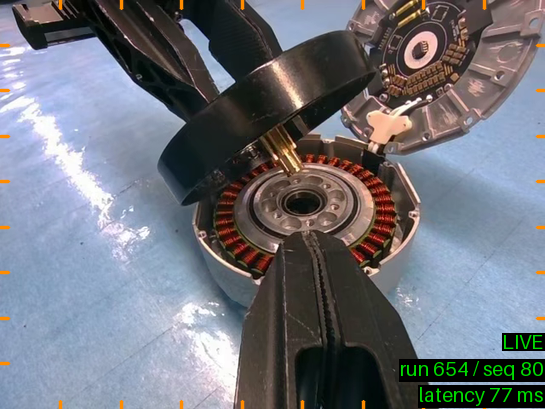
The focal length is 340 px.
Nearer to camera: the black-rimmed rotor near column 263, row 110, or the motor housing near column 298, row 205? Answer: the black-rimmed rotor
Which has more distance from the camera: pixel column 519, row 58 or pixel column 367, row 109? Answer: pixel column 367, row 109
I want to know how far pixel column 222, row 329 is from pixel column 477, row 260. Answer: 117 millimetres
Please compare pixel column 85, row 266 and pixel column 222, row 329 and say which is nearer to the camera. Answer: pixel column 222, row 329
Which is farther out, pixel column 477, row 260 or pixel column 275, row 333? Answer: pixel column 477, row 260
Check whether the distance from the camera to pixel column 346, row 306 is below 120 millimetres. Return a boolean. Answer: true
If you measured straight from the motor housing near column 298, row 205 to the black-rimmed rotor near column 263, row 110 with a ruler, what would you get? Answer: 62 millimetres
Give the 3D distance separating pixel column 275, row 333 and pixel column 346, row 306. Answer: 15 millimetres
